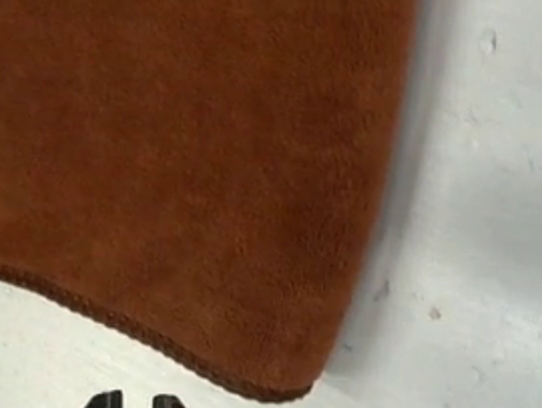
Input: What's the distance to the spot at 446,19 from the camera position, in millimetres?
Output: 194 millimetres
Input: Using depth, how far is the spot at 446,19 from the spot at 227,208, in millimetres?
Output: 67 millimetres
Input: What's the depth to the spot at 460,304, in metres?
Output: 0.21 metres
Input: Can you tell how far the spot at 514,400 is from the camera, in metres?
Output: 0.20 metres
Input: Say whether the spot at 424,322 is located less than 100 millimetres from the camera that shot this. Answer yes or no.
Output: No
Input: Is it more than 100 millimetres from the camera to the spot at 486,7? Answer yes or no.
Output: Yes
